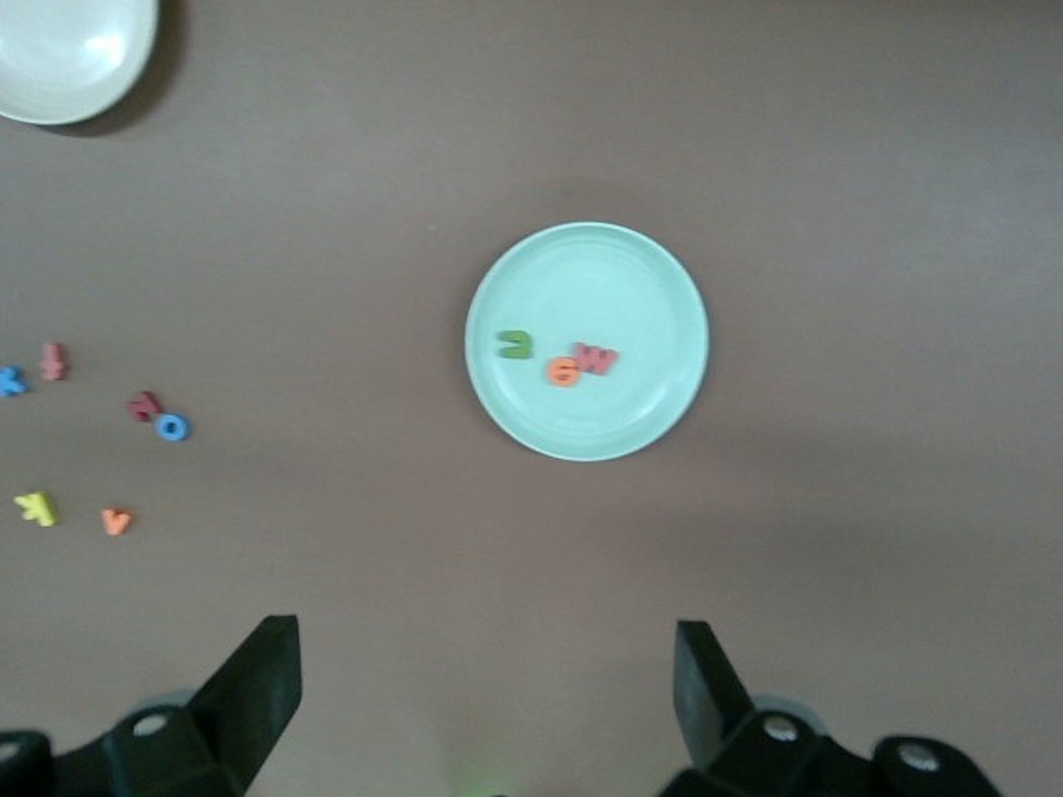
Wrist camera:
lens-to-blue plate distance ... 54 centimeters
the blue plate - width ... 20 centimeters
